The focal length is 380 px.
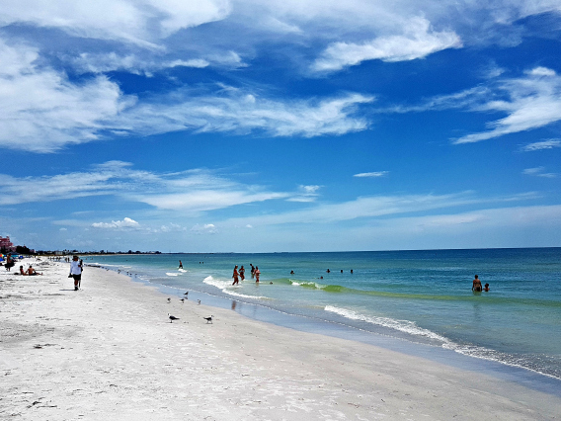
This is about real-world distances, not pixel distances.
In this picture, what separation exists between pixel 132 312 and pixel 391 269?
65.0 meters

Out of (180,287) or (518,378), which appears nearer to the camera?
(518,378)

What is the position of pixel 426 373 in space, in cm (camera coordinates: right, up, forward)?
(361, -403, 936)

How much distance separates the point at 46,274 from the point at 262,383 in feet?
123

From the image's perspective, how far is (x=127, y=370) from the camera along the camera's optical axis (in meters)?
7.68

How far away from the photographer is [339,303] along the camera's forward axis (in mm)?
24442

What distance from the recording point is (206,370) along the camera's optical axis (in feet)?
26.6

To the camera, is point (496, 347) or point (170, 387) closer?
point (170, 387)

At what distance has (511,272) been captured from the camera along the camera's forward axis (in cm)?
6150

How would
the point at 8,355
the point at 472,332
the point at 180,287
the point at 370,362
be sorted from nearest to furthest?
the point at 8,355 → the point at 370,362 → the point at 472,332 → the point at 180,287

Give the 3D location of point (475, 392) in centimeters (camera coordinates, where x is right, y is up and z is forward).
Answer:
(414, -387, 798)

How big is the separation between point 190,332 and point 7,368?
227 inches

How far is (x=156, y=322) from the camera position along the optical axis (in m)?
14.0

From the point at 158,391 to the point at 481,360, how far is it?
9049 mm

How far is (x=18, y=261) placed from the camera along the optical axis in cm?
7282

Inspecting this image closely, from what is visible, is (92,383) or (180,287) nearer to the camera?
(92,383)

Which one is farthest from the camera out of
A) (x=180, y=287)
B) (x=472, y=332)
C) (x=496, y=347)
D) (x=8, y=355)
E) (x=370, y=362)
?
(x=180, y=287)

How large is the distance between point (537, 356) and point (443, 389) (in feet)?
17.3

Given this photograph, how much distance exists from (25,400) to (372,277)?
2015 inches

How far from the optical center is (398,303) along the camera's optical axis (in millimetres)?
24065

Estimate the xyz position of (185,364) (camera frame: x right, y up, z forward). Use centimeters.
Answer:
(-208, -338, 848)

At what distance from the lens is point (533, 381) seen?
884cm

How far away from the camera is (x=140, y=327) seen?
41.2 feet
